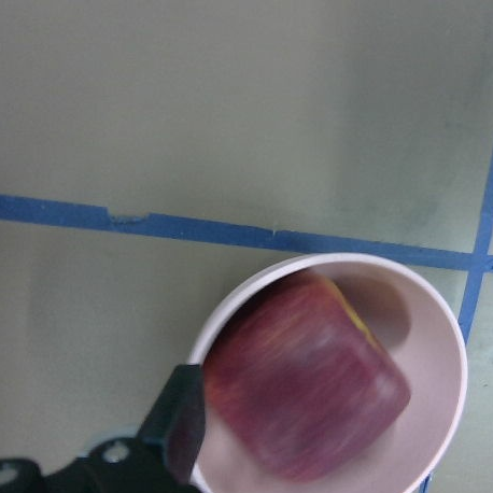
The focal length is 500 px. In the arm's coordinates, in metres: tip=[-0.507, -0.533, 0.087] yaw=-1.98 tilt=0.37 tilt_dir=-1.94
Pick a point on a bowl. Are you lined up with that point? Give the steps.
Bowl: at (411, 320)
Where the gripper would land: (309, 336)
Error right in the image ≈ 0.054 m
Error up in the image ≈ -0.005 m (as if seen from straight overhead; perspective puts the point's pixel above the landing spot)
Image right, in the arm's axes = (cos(yaw), sin(yaw)) = (cos(-1.98), sin(-1.98)) = (-0.398, -0.917)
Image up, in the arm's axes = (-sin(yaw), cos(yaw)) = (0.917, -0.398)
Move = error right * image right + error up * image up = 0.054 * (-0.398, -0.917) + (-0.005) * (0.917, -0.398) = (-0.026, -0.048) m
New position = tip + move = (-0.507, -0.533) + (-0.026, -0.048) = (-0.533, -0.581) m
Distance to move = sqrt((-0.026)^2 + (-0.048)^2) = 0.055 m
Lined up (within 0.02 m)? 0.055 >= 0.02, so no
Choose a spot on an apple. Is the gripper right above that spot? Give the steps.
Apple: at (304, 384)
Where the gripper would land: (309, 336)
Error right in the image ≈ -0.004 m
Error up in the image ≈ -0.019 m
Image right, in the arm's axes = (cos(yaw), sin(yaw)) = (cos(-1.98), sin(-1.98)) = (-0.398, -0.917)
Image up, in the arm's axes = (-sin(yaw), cos(yaw)) = (0.917, -0.398)
Move = error right * image right + error up * image up = -0.004 * (-0.398, -0.917) + (-0.019) * (0.917, -0.398) = (-0.016, 0.011) m
New position = tip + move = (-0.507, -0.533) + (-0.016, 0.011) = (-0.523, -0.522) m
Distance to move = sqrt((-0.016)^2 + 0.011^2) = 0.019 m
Lined up (within 0.02 m)? 0.019 < 0.02, so yes
